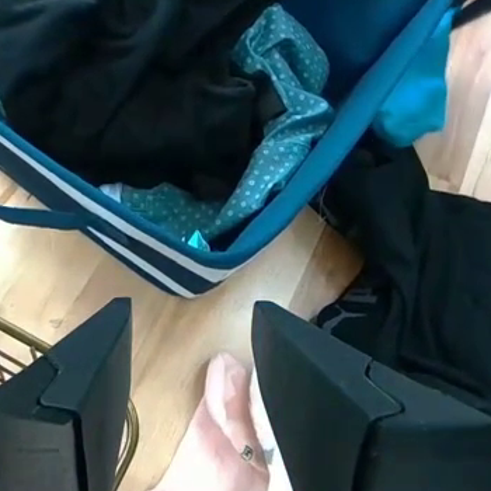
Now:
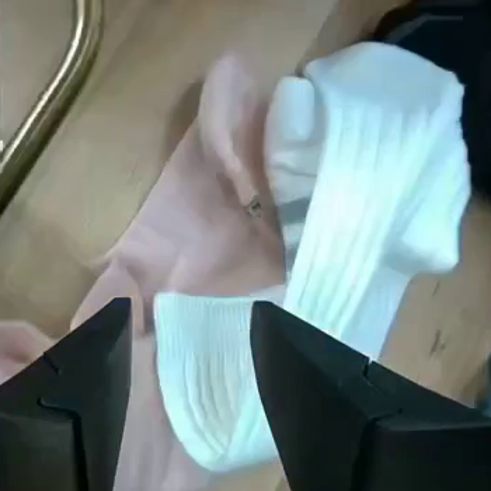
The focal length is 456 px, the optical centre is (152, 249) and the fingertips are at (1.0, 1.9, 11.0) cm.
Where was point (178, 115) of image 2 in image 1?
[196, 386]
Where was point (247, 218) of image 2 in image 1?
[245, 460]
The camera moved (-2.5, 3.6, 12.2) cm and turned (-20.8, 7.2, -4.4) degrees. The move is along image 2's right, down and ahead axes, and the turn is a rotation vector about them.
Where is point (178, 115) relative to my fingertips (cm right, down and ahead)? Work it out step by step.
Same point in image 1: (196, 386)
Lens distortion: small
Corrected for the turn = (196, 386) rotated by (20.8, -7.2, 4.4) degrees = (133, 217)
Shift in y = 217 − 115 = 102 px
Pixels from centre = 217 − 249 = -32 px
Depth = (focal length × move down − pixels from centre × move ahead) / shift = (456 × 3.6 − (-32) × 12.2) / 102 = (1641.6 − (-390.4)) / 102 = 2032 / 102 = 19.9 cm
Right of the camera = (x − centre x) × depth / focal length = (178 − 152) × 19.9 / 456 = 1.1 cm
Down from the camera = (y − centre y) × depth / focal length = (115 − 249) × 19.9 / 456 = -5.8 cm
Offset = (right, down, depth) − fingertips = (1.1, -5.8, 19.9) − (1.0, 1.9, 11.0) = (0.1, -7.7, 8.9) cm
Between the fingers? no
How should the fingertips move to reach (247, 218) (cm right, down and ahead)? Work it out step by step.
Same point in image 1: (245, 460)
Lens distortion: small
Corrected for the turn = (245, 460) rotated by (20.8, -7.2, 4.4) degrees = (172, 283)
Shift in x = 172 − 247 = -75 px
Pixels from centre = 172 − 152 = 20 px
Depth = (focal length × move right − pixels from centre × move ahead) / shift = (456 × (-2.5) − 20 × 12.2) / (-75) = (-1140 − 244) / (-75) = -1384 / (-75) = 18.5 cm
Right of the camera = (x − centre x) × depth / focal length = (247 − 152) × 18.5 / 456 = 3.9 cm
Down from the camera = (y − centre y) × depth / focal length = (218 − 249) × 18.5 / 456 = -1.3 cm
Offset = (right, down, depth) − fingertips = (3.9, -1.3, 18.5) − (1.0, 1.9, 11.0) = (2.9, -3.2, 7.5) cm
Between the fingers? no
